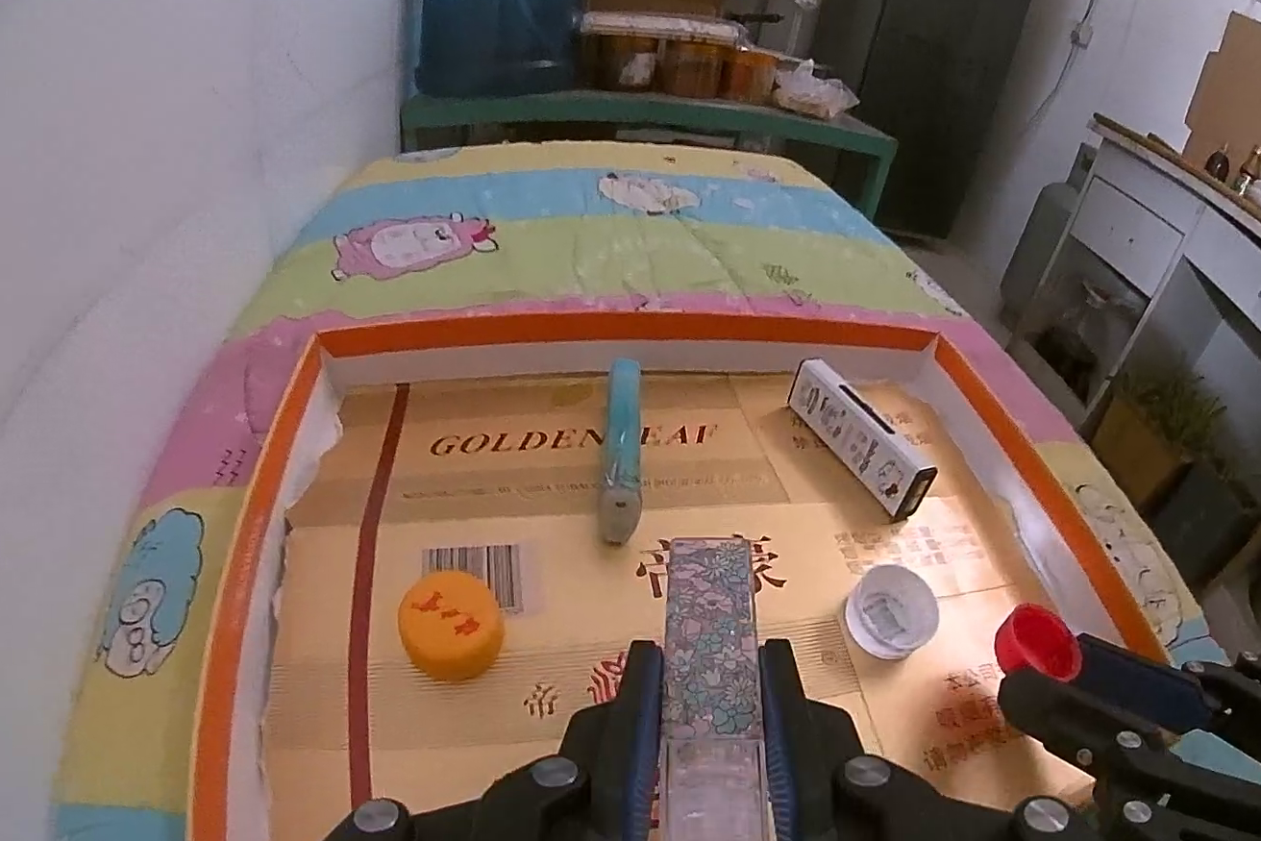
Question: Cropping away the half of the image with the red cap at pixel (1039, 642), which half would be kept, left or right?
Answer: left

Question: Which direction, left or right from the camera's perspective, does the floral lid travel if someone pushes it directly toward the orange cap at pixel (451, 625)?
Answer: left

Question: The arm sets a ruler down so it separates the floral lid from the red cap at pixel (1039, 642). Which side of the ruler is the red cap at pixel (1039, 642) on in the image, right or left?
Answer: right

Question: If this photo were cut into a left photo and a right photo, which one, right or left, would the white cap at pixel (890, 612) mostly be missing from?
Answer: left

Question: If both were identical tools, which would look larger to this wrist camera, the floral lid or the white cap at pixel (890, 612)?
Answer: the floral lid

